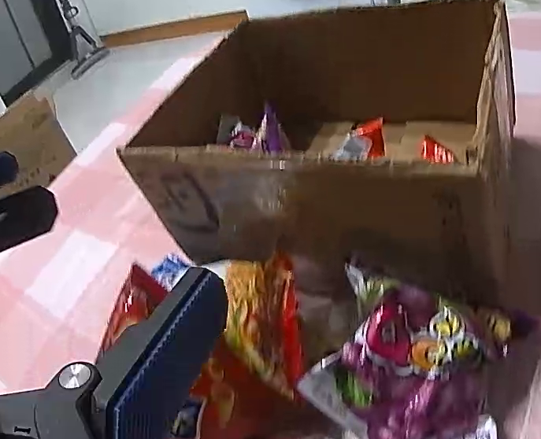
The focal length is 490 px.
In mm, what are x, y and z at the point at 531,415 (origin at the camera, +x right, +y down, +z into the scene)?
(120, 104, 202)

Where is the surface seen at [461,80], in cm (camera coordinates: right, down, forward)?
(14.1, -10.4, 32.9)

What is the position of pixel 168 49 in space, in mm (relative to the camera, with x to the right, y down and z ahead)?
(-594, -879, 2493)

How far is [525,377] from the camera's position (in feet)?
0.711

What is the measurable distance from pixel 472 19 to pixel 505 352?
222mm

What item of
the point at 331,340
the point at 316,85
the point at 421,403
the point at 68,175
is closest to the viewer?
the point at 421,403

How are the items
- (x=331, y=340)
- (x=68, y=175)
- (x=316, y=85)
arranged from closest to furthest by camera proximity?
(x=331, y=340) → (x=316, y=85) → (x=68, y=175)

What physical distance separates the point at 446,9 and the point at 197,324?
286 millimetres

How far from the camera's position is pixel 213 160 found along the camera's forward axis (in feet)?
0.837

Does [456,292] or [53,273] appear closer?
[456,292]

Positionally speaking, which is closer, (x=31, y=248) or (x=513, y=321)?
(x=513, y=321)

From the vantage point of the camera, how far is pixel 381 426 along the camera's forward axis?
0.205 metres

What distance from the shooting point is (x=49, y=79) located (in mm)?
2773

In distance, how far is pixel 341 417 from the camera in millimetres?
211

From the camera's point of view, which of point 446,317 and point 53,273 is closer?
point 446,317

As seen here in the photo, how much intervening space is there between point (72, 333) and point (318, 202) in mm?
259

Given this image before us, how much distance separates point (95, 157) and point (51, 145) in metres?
1.170

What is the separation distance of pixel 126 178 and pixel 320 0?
170.9cm

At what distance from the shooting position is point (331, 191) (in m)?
0.225

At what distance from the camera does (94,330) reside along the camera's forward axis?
1.201 ft

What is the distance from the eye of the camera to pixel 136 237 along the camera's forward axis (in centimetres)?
42.8

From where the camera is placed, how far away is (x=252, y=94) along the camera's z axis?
401 millimetres

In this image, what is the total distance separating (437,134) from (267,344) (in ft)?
0.729
